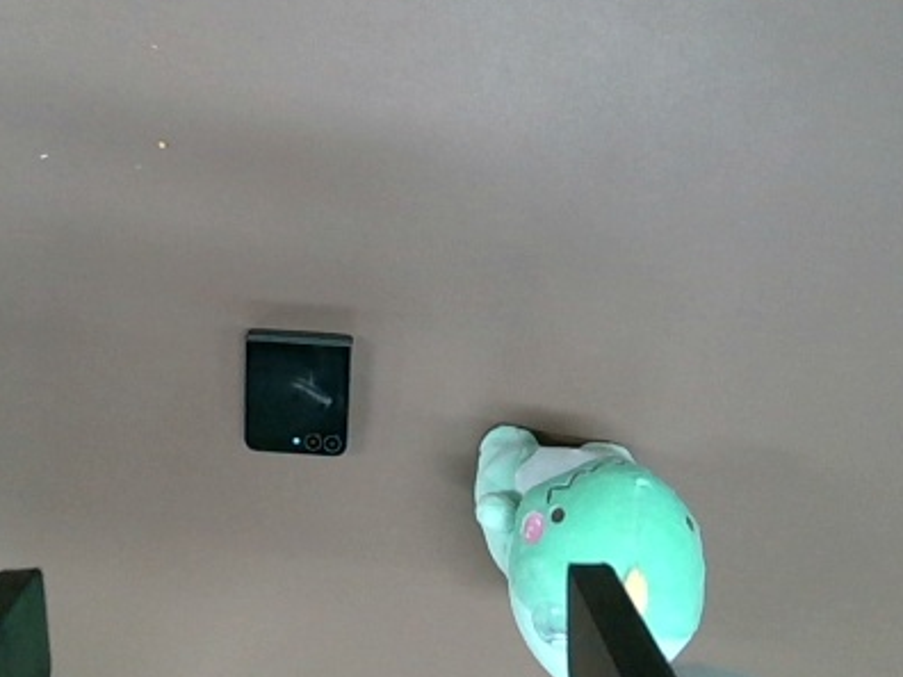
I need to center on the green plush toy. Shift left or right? right
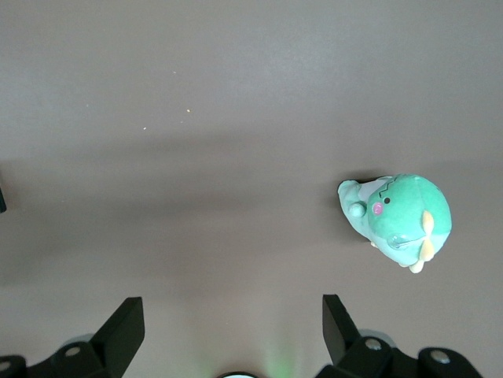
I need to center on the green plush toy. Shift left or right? right
